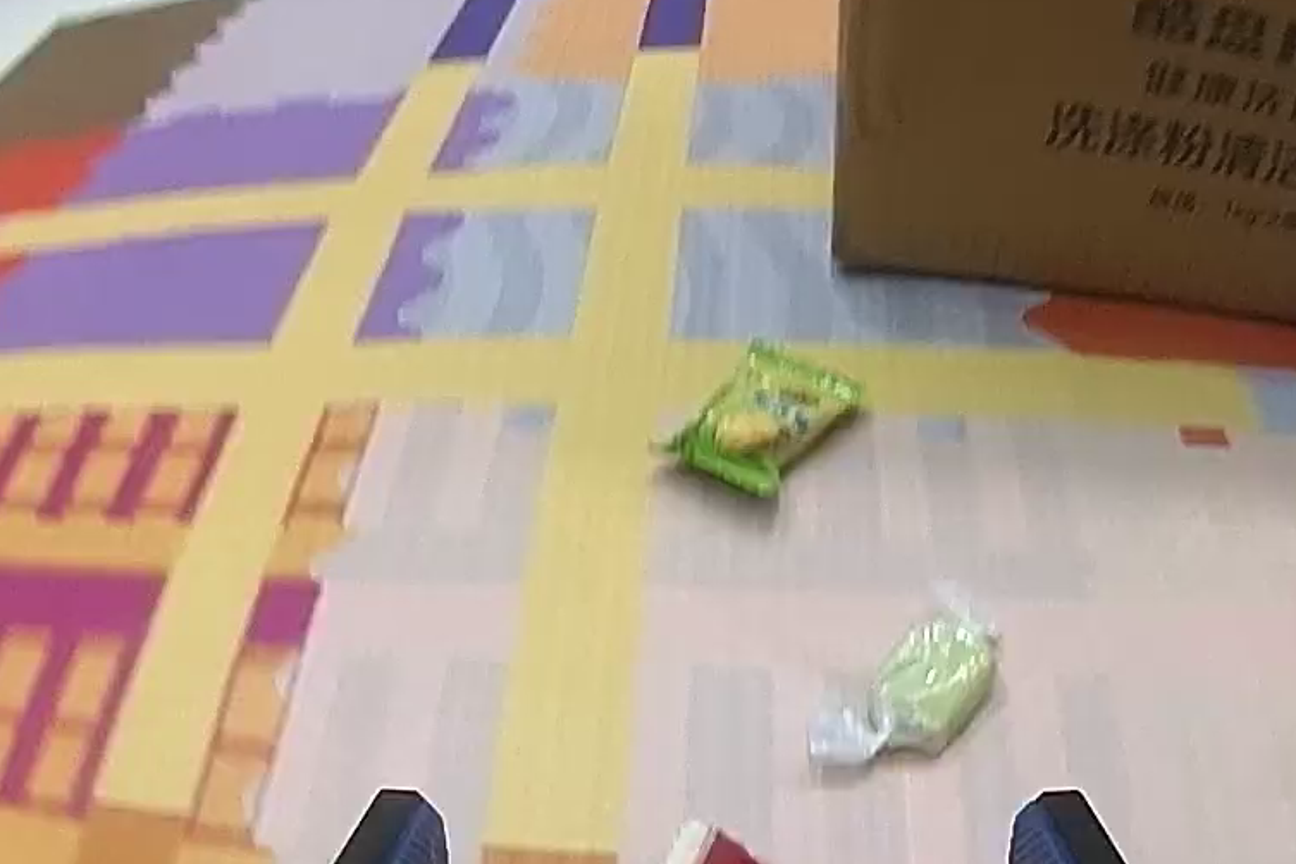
1. relative to the cardboard box at 1193,24, is the green packet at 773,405 left or right in the picture?
Left
2. When the cardboard box at 1193,24 is moved to the green packet, is the motion up or down in the image?
Down
3. Does the green packet measure wider than 5 cm? True or false?
False
